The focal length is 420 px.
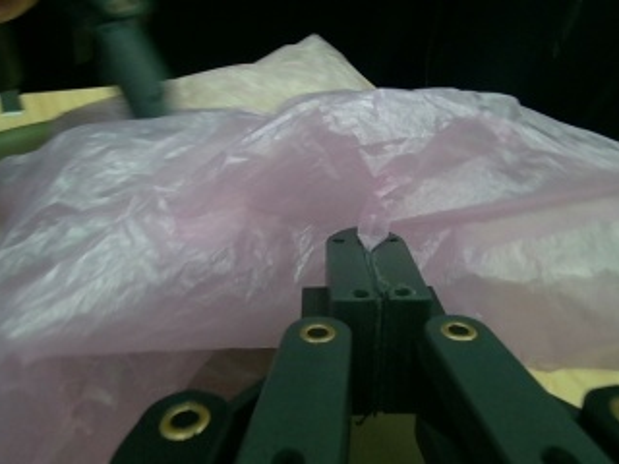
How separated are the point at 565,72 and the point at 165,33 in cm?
146.9

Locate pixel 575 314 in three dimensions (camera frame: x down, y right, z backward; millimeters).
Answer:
(27, 86, -132)

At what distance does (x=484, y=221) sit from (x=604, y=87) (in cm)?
224.9

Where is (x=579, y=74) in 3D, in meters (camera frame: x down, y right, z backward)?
(-0.662, 1.132, -1.706)

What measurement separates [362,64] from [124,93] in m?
1.699

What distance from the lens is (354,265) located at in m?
0.092

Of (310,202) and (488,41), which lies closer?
(310,202)

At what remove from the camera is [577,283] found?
13.1 cm

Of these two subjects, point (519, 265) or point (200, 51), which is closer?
point (519, 265)

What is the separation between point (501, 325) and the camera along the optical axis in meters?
0.133

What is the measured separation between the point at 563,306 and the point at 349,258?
8.2 centimetres

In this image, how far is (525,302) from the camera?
0.130m

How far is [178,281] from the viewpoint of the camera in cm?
11.2

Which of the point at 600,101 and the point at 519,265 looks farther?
the point at 600,101

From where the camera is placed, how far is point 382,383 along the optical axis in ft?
0.266

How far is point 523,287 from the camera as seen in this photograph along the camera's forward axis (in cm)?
12.8

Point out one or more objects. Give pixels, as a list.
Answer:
- bag (209, 194)

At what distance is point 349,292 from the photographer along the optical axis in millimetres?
81
